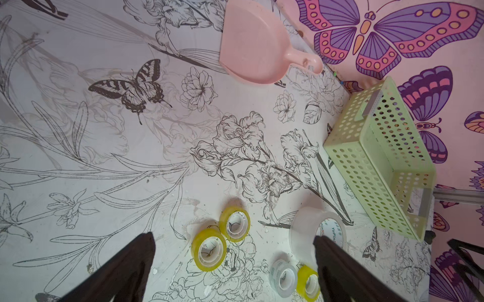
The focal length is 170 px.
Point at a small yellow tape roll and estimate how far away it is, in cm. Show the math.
Position in the image: (209, 246)
Opposite edges: (197, 234), (220, 264)
Apparent size = sqrt((220 - 197)^2 + (264 - 234)^2) = 38 px
True size ≈ 5.0 cm
Depth = focal length * true size / apparent size = 170 * 5.0 / 38 = 22.4 cm
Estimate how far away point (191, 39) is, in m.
0.260
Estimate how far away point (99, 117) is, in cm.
20.0
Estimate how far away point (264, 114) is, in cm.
31.0
